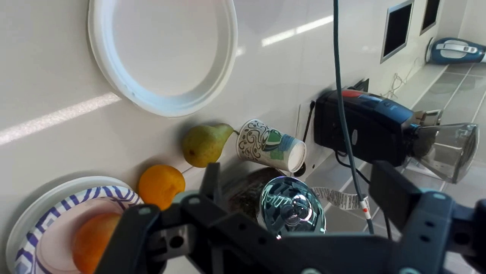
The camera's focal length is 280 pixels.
Left/right direction to push the patterned paper cup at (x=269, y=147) to the white plate at (x=164, y=41): left.
Since the orange at (x=161, y=183) won't move, the patterned paper cup must go to the left in the image to meet it.
camera-frame move from the pear at (x=205, y=139) to the orange at (x=161, y=183): 0.056 m left, 0.060 m down and 0.033 m back
Sliding the white plate at (x=164, y=41) over to the patterned paper cup would move it in the image in this vertical direction: down.
